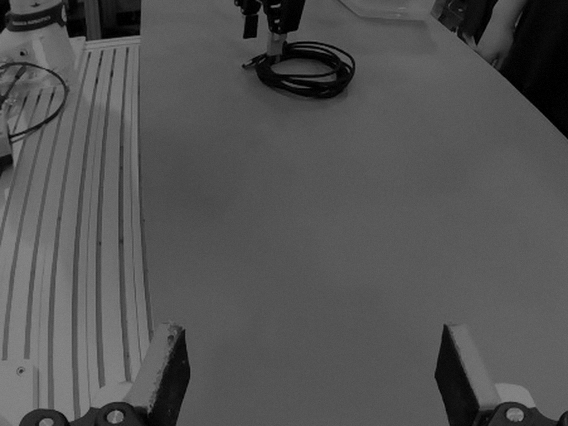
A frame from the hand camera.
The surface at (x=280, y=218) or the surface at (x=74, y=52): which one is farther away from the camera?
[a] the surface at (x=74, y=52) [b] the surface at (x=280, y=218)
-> [a] the surface at (x=74, y=52)
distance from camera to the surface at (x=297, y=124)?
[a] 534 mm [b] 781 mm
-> [a] 534 mm
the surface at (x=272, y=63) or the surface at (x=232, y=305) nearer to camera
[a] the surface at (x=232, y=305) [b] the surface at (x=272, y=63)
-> [a] the surface at (x=232, y=305)
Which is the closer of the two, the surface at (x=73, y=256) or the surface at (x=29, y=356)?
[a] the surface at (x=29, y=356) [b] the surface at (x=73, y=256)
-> [a] the surface at (x=29, y=356)
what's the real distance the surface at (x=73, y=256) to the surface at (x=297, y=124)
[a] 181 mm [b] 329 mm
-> [b] 329 mm
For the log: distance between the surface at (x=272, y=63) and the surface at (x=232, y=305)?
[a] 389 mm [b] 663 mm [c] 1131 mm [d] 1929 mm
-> [a] 389 mm
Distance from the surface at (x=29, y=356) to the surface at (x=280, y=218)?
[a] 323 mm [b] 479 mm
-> [a] 323 mm
